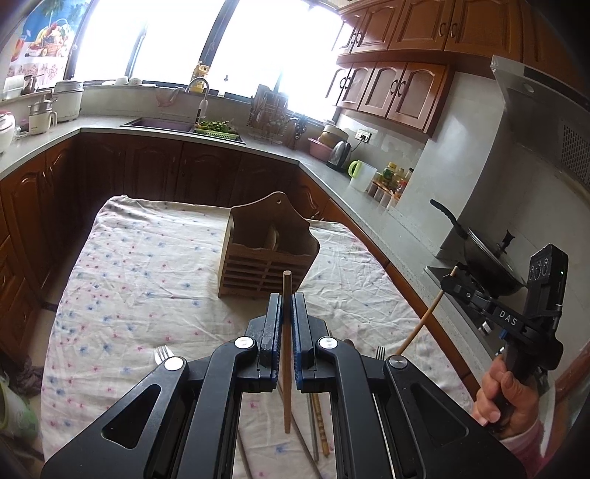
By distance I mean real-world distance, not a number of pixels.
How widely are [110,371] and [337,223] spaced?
0.789 meters

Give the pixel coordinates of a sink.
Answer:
[162,123]

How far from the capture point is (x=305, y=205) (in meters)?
1.256

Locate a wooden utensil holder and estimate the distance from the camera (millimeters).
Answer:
(267, 251), 346 millimeters

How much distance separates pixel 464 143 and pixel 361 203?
59.2 centimetres

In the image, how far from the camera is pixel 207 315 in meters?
0.337

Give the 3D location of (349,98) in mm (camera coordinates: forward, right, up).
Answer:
(1375, 477, 1046)

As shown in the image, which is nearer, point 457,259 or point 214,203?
point 457,259

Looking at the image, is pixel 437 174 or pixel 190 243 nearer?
pixel 190 243

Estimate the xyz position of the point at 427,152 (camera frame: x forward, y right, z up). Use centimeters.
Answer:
(87.3, 68.9, 42.9)

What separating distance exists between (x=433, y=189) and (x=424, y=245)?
259 millimetres

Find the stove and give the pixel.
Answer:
(469, 314)

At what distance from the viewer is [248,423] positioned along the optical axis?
21.8cm

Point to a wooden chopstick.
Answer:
(287,354)

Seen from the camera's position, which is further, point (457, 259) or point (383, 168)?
point (383, 168)

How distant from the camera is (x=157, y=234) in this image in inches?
17.61

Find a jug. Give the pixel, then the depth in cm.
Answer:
(361,173), 121.2 cm

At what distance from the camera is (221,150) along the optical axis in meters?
1.196

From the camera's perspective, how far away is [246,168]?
130.9cm

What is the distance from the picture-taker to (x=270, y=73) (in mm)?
1579

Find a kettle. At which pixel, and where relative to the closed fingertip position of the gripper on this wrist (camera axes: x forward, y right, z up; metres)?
(339, 155), offset (1.360, 0.396, 0.644)

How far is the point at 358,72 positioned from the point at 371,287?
1561mm

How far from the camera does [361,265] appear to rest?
64.1 cm
